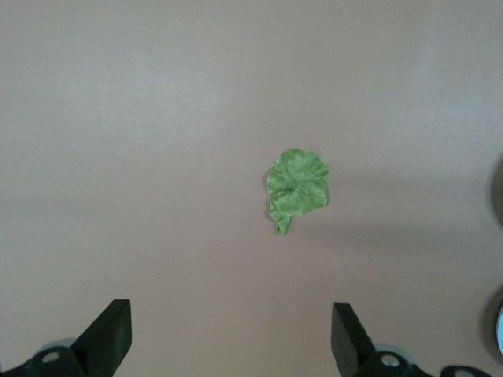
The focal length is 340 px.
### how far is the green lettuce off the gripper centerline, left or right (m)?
0.081 meters right

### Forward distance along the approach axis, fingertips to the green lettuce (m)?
~0.407 meters

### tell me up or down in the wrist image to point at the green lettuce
up

